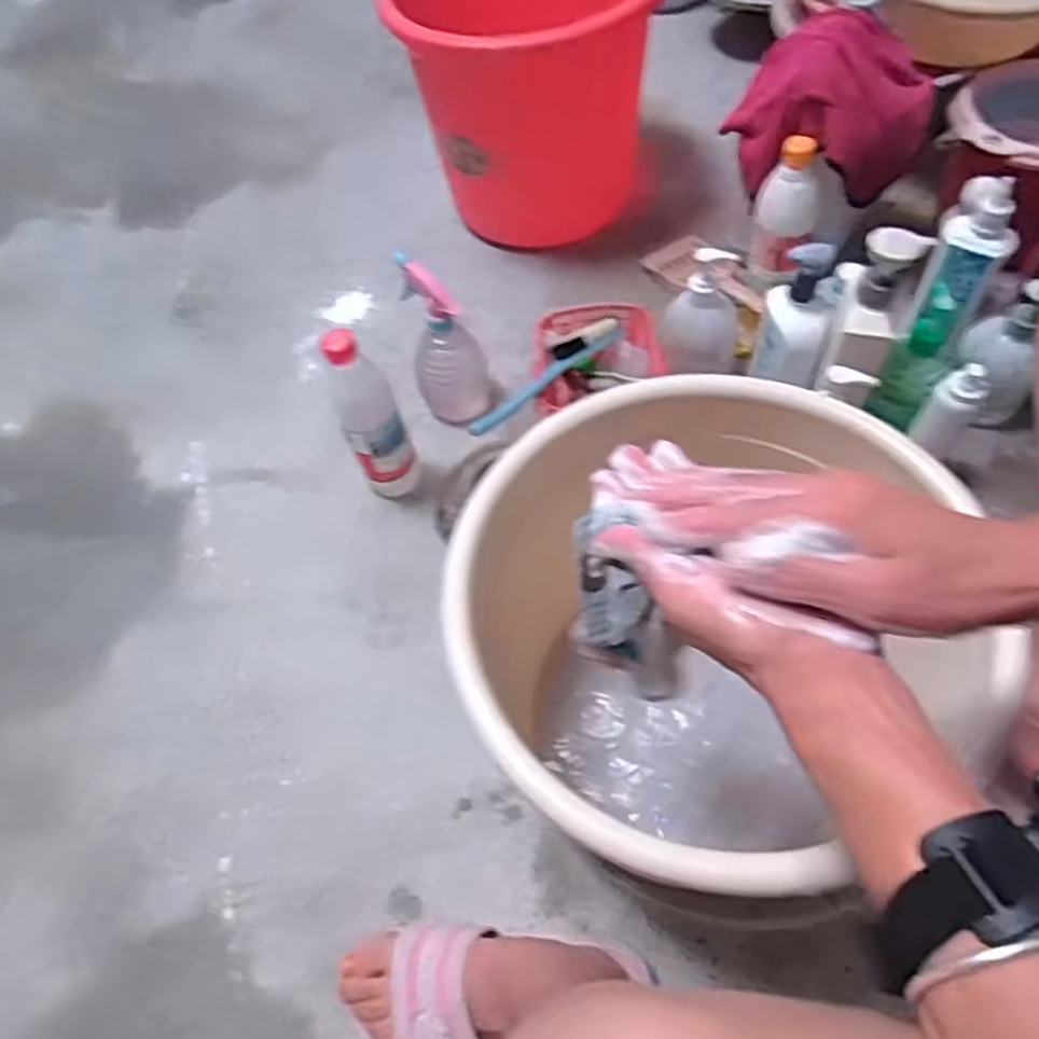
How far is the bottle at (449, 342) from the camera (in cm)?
89.4
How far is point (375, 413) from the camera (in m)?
0.785
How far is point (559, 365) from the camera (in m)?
0.869
